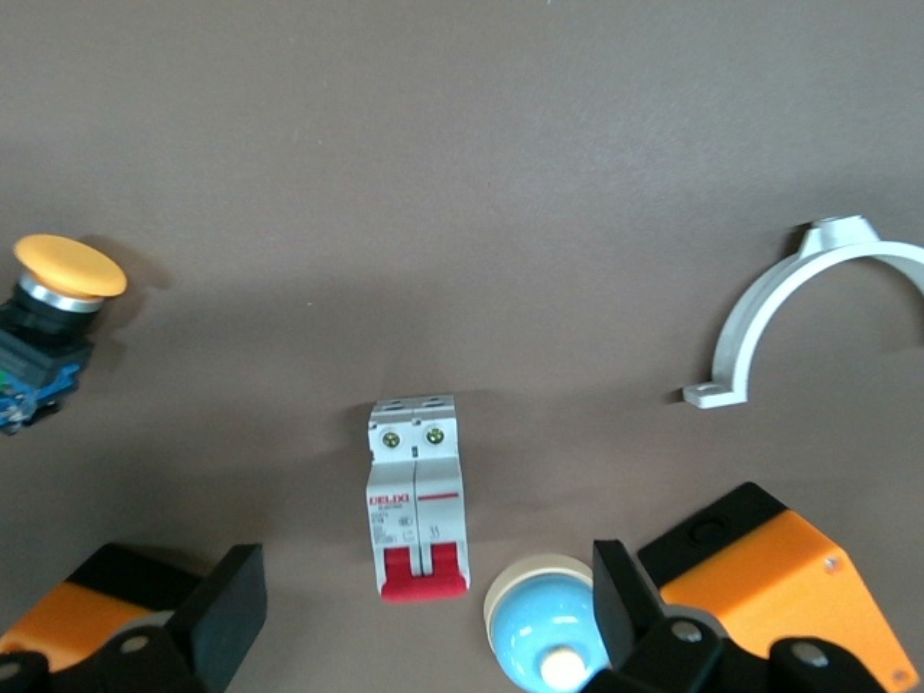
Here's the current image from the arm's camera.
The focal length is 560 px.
Question: Still short of the circuit breaker after the jaws advance 60 millimetres straight ahead? (Y/N)
Answer: N

Question: To point the jaws dead-on at the circuit breaker, how much should they move horizontally and vertically in the end effector's frame?
Answer: left by 6 millimetres / up by 3 millimetres

